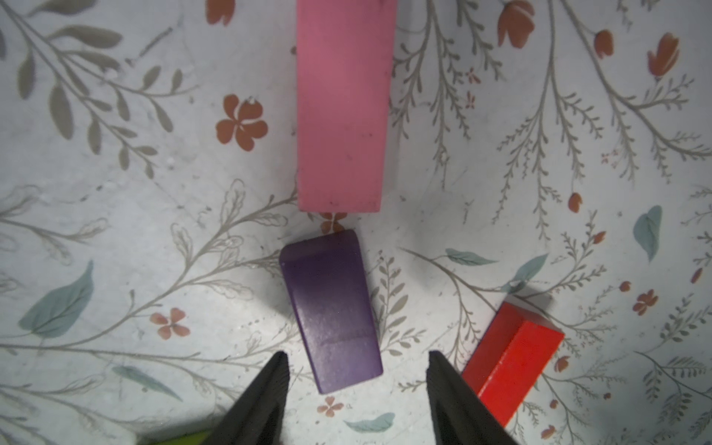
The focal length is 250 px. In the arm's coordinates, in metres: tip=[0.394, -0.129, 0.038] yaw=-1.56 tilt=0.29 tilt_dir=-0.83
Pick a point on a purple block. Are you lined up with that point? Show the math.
Purple block: pixel (331, 308)
Where the gripper would land: (353, 353)
Gap right in the picture ~ -0.008 m
Gap up in the picture ~ 0.020 m
Picture right, in the arm's axes = (cos(yaw), sin(yaw)) = (cos(-1.56), sin(-1.56)) = (0.011, -1.000)
Picture up, in the arm's axes = (-sin(yaw), cos(yaw)) = (1.000, 0.011)
Move = gap right * picture right + gap up * picture up = -0.008 * (0.011, -1.000) + 0.020 * (1.000, 0.011) = (0.020, 0.008) m
Target = tip + move = (0.394, -0.129) + (0.020, 0.008) = (0.414, -0.121) m
Distance to move = sqrt(0.020**2 + 0.008**2) = 0.022 m
Lined up (within 0.02 m)? 0.022 >= 0.02, so no
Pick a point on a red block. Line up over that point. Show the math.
Red block: pixel (512, 358)
Where the gripper would land: (353, 353)
Gap right in the picture ~ 0.079 m
Gap up in the picture ~ -0.018 m
Picture right, in the arm's axes = (cos(yaw), sin(yaw)) = (cos(-1.56), sin(-1.56)) = (0.011, -1.000)
Picture up, in the arm's axes = (-sin(yaw), cos(yaw)) = (1.000, 0.011)
Move = gap right * picture right + gap up * picture up = 0.079 * (0.011, -1.000) + (-0.018) * (1.000, 0.011) = (-0.017, -0.079) m
Target = tip + move = (0.394, -0.129) + (-0.017, -0.079) = (0.377, -0.208) m
Distance to move = sqrt((-0.017)**2 + (-0.079)**2) = 0.081 m
Lined up to begin with (within 0.02 m)? 0.081 >= 0.02, so no
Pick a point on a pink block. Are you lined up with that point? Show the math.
Pink block: pixel (343, 108)
Where the gripper would land: (353, 353)
Gap right in the picture ~ -0.003 m
Gap up in the picture ~ 0.085 m
Picture right, in the arm's axes = (cos(yaw), sin(yaw)) = (cos(-1.56), sin(-1.56)) = (0.011, -1.000)
Picture up, in the arm's axes = (-sin(yaw), cos(yaw)) = (1.000, 0.011)
Move = gap right * picture right + gap up * picture up = -0.003 * (0.011, -1.000) + 0.085 * (1.000, 0.011) = (0.085, 0.004) m
Target = tip + move = (0.394, -0.129) + (0.085, 0.004) = (0.479, -0.125) m
Distance to move = sqrt(0.085**2 + 0.004**2) = 0.085 m
Lined up (within 0.02 m)? 0.085 >= 0.02, so no
